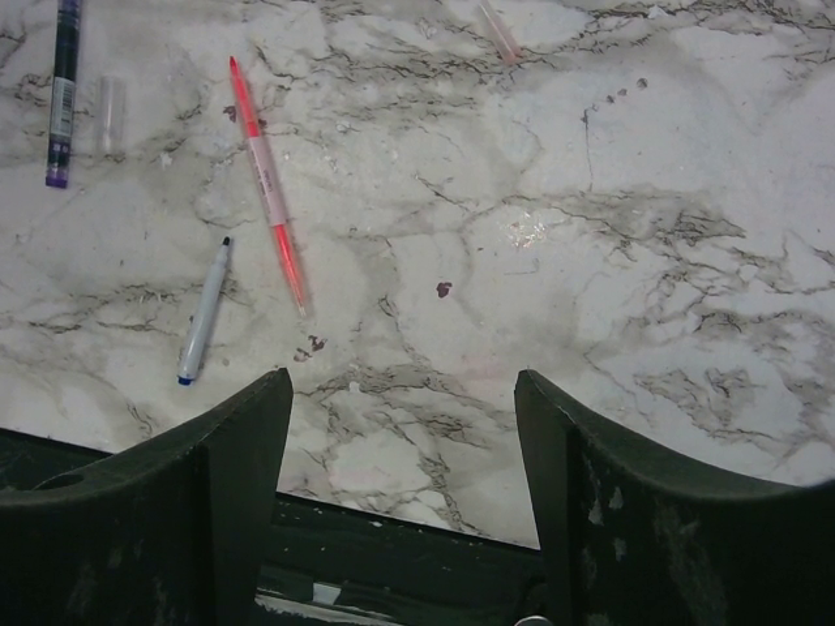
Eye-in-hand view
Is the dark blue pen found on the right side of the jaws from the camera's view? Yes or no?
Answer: No.
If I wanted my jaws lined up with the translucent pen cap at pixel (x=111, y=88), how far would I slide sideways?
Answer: 16.5 cm to the left.
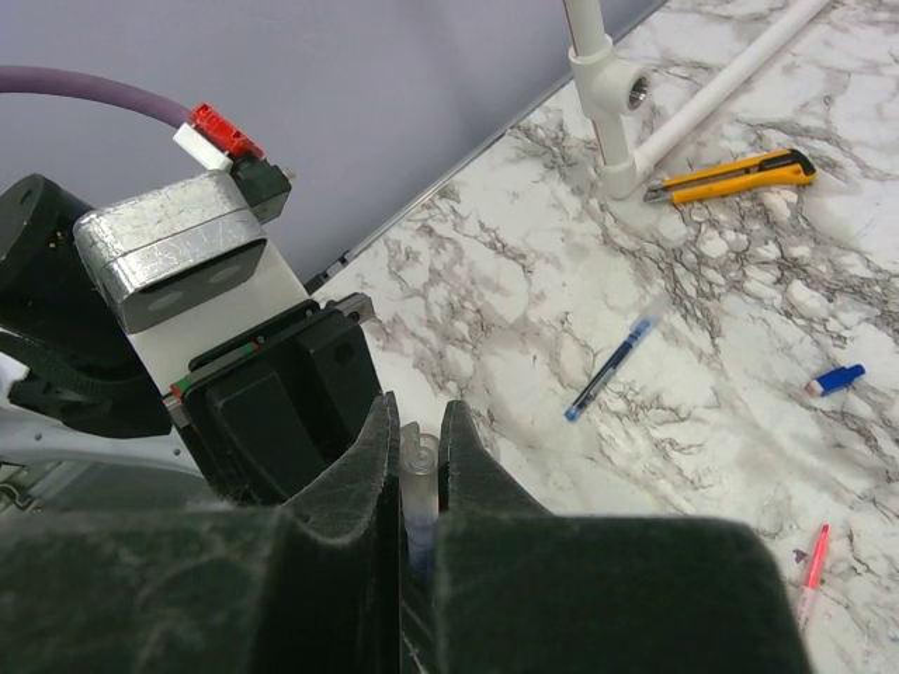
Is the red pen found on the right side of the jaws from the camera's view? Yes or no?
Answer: Yes.
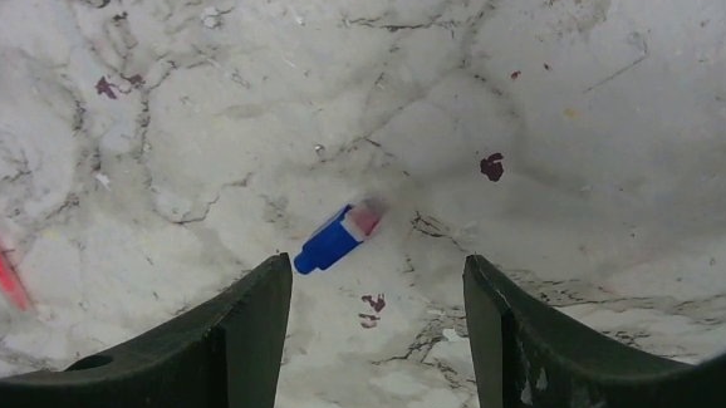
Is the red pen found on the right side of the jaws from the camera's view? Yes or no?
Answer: No.
